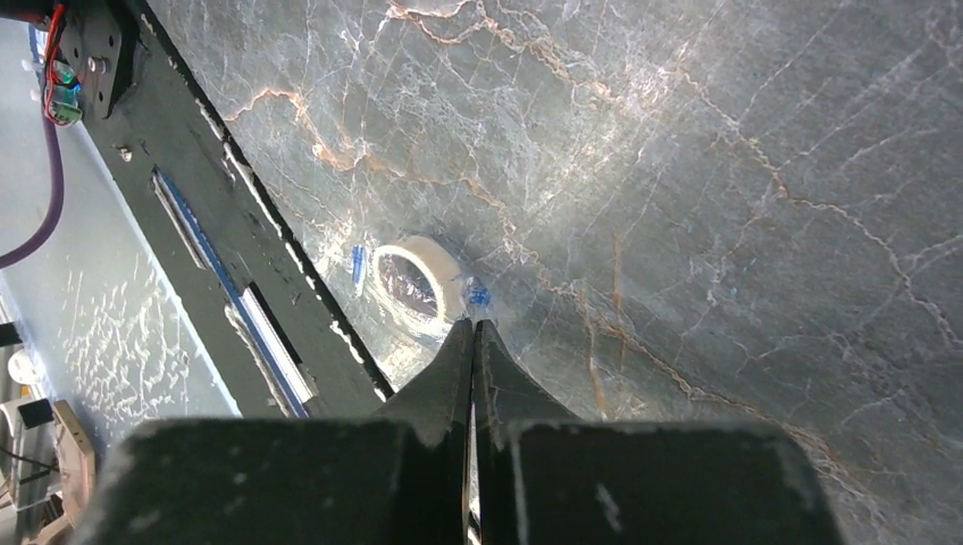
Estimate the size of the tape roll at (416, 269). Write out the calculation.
True span ≈ 3.7 cm
Opposite edges: (414, 236), (422, 332)
Apparent span = sqrt((422 - 414)^2 + (332 - 236)^2) = 96 px
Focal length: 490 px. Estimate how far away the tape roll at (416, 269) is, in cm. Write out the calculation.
Depth = focal length * true span / apparent span = 490 * 3.7 / 96 = 18.9 cm
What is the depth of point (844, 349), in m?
0.113
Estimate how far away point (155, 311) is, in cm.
33.1
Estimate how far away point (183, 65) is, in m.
0.262
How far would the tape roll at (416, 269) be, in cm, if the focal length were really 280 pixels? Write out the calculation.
Depth = focal length * true span / apparent span = 280 * 3.7 / 96 = 10.8 cm
